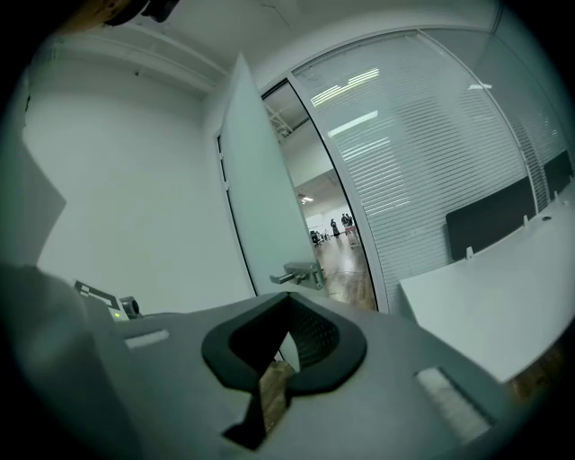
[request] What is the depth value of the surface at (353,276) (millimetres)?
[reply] 2277 millimeters.
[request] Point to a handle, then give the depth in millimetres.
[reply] (301,271), 394 millimeters
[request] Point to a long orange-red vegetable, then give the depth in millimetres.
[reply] I can't tell, because I don't see any long orange-red vegetable.
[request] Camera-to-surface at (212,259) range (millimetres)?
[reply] 1003 millimeters.
